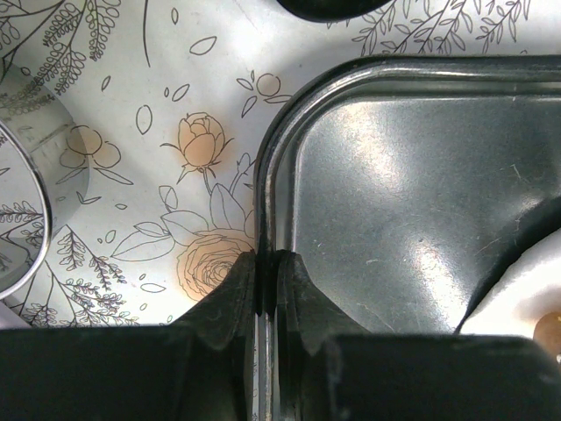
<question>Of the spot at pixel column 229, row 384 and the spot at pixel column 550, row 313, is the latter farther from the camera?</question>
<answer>Yes.</answer>
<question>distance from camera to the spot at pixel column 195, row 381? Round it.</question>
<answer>4 cm.</answer>
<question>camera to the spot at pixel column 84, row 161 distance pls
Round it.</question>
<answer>13 cm.</answer>
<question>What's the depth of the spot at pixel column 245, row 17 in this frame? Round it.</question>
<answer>11 cm.</answer>
